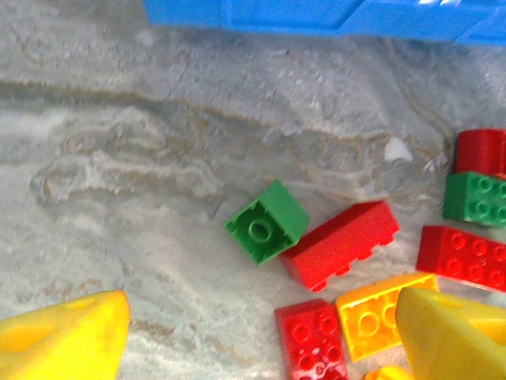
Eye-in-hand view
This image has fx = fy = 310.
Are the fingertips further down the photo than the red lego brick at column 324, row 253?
Yes.
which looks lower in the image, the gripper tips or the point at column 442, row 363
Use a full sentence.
The point at column 442, row 363 is lower in the image.
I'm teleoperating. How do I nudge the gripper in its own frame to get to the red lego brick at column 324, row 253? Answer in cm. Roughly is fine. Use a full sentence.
The hand-frame displacement from the fingertips to the red lego brick at column 324, row 253 is 3 cm to the right, 3 cm down and 6 cm forward.
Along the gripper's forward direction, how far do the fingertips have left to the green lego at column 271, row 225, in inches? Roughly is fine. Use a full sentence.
The gripper's remaining advance to be level with the green lego at column 271, row 225 is 3 in.
